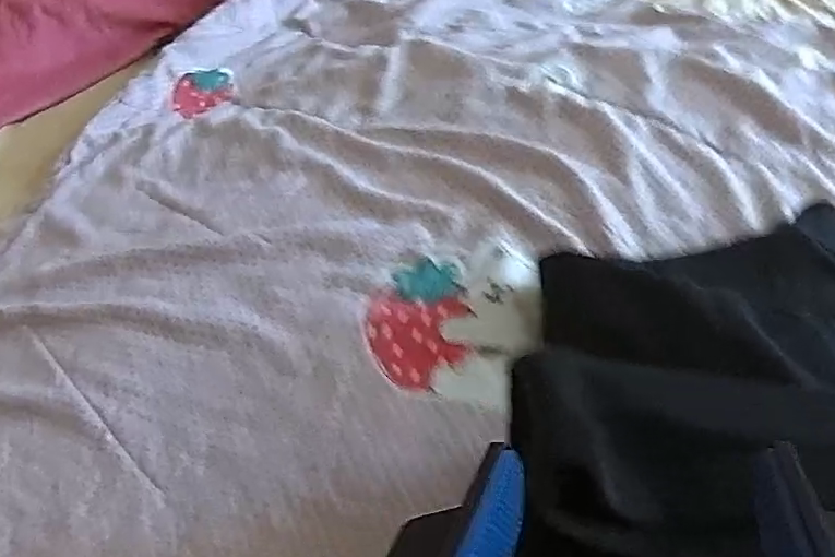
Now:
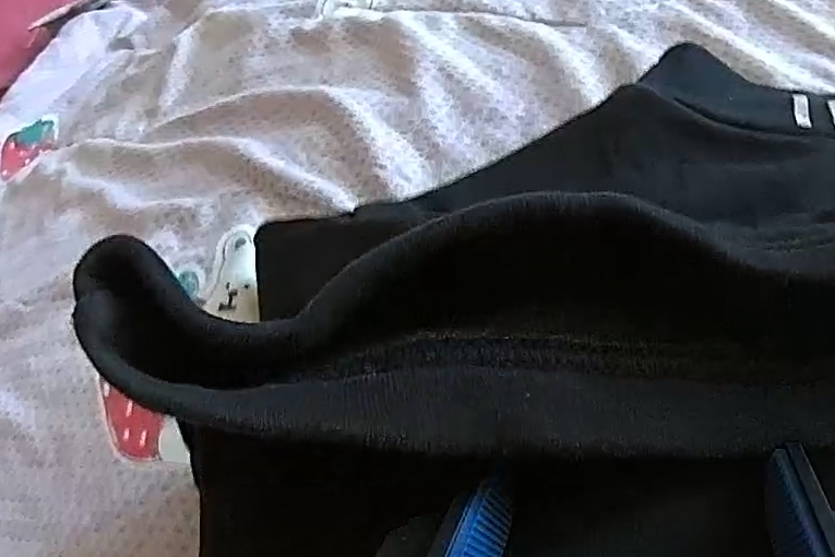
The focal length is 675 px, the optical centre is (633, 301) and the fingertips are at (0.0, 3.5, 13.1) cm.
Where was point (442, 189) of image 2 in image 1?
[657, 263]
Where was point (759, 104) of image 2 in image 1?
out of view
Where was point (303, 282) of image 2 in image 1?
[595, 302]
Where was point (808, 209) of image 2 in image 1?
out of view
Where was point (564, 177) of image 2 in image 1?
[743, 276]
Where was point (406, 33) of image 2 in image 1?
[611, 125]
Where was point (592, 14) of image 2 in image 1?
[747, 151]
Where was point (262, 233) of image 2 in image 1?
[548, 258]
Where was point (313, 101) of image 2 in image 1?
[539, 156]
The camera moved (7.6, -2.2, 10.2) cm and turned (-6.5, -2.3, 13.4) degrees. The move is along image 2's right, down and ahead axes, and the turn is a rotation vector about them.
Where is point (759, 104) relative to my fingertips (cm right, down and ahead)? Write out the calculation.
Same point in image 1: out of view, so can't triangulate
Estimated depth ≈ 21.8 cm
Right of the camera ≈ 4.2 cm
Down from the camera ≈ -6.6 cm
Offset = (right, down, depth) - fingertips = (4.2, -6.6, 21.8) - (0.0, 3.5, 13.1) = (4.2, -10.1, 8.7) cm
Is that point where the fingertips would close? no
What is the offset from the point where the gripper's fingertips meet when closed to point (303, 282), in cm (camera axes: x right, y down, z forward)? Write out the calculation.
Same point in image 1: (595, 302)
Lens distortion: too large to triangulate
Estimated depth ≈ 15.8 cm
Right of the camera ≈ -8.4 cm
Down from the camera ≈ -0.5 cm
Offset = (right, down, depth) - fingertips = (-8.4, -0.5, 15.8) - (0.0, 3.5, 13.1) = (-8.4, -4.0, 2.7) cm
Is that point where the fingertips would close? no
